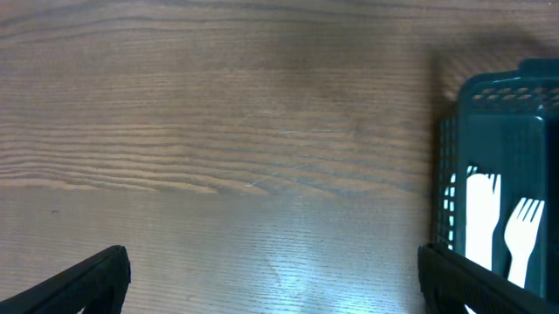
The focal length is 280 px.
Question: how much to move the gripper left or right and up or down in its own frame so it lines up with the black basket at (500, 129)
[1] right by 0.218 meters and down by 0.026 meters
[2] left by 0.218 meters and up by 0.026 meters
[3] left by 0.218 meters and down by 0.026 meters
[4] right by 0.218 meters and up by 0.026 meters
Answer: 1

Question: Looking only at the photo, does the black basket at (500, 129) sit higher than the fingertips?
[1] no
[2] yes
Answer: 2

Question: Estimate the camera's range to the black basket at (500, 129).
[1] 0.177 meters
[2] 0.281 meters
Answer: 2

